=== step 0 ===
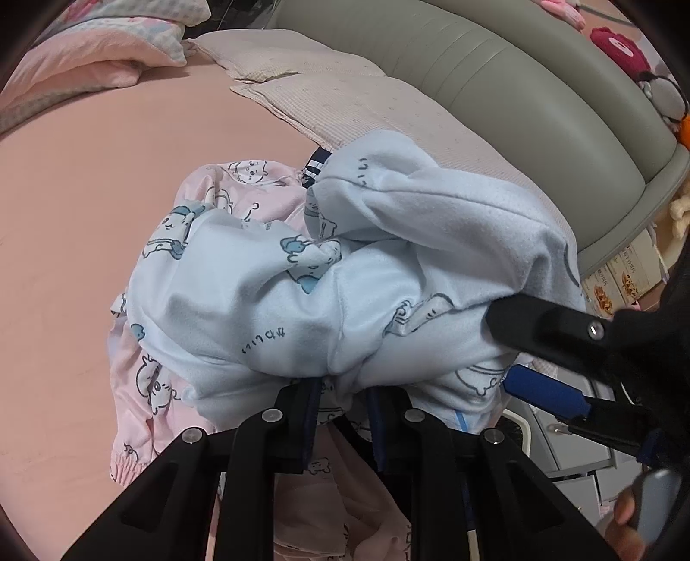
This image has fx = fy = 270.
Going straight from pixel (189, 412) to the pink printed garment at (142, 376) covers 0.04 m.
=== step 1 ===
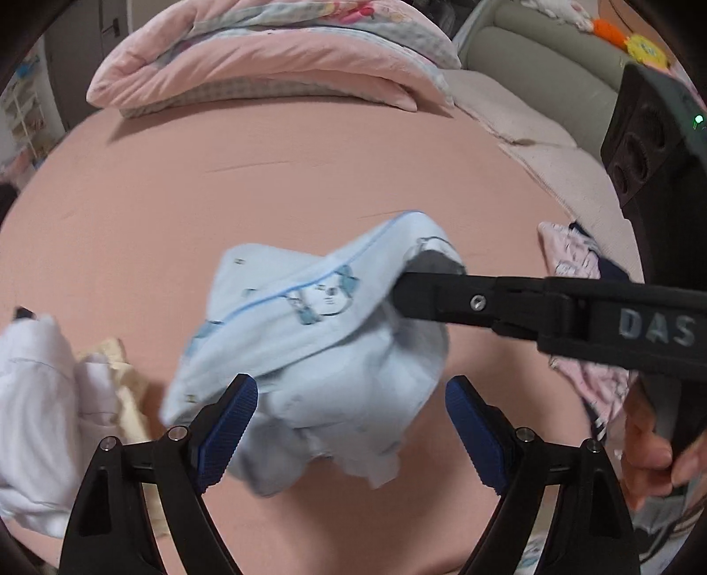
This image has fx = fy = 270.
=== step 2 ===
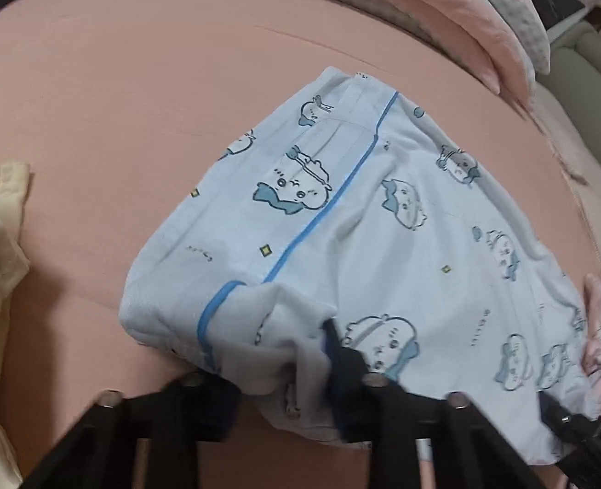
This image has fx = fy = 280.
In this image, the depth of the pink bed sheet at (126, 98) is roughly 0.13 m.
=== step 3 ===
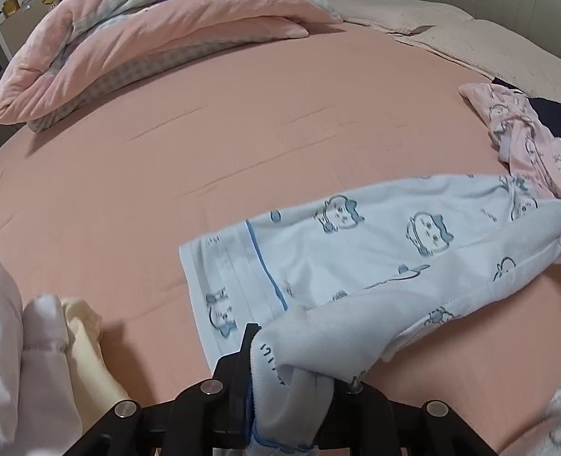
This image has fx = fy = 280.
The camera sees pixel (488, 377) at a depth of 0.14 m.
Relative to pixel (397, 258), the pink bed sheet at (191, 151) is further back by 0.13 m.
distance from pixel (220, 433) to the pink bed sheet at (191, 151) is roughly 0.32 m
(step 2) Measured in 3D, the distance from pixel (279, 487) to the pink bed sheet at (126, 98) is 0.22 m.
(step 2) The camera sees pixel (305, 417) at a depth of 0.09 m.
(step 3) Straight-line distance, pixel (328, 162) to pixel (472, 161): 0.17 m.
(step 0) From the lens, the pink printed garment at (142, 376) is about 0.13 m away.
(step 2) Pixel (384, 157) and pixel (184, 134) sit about 0.12 m from each other.
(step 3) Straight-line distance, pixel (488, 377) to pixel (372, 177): 0.20 m.
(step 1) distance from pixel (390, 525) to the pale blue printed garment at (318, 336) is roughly 0.18 m
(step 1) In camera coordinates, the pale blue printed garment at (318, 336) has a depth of 0.14 m.
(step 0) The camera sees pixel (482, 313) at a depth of 0.08 m.
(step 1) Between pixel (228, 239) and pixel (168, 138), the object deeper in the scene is pixel (168, 138).
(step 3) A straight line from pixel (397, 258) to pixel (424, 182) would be 0.08 m long.
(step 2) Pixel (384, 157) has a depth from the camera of 0.17 m.
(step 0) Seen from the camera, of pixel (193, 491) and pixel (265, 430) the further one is pixel (265, 430).
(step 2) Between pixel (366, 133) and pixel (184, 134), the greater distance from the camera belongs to pixel (366, 133).
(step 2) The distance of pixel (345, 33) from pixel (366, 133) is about 0.22 m.
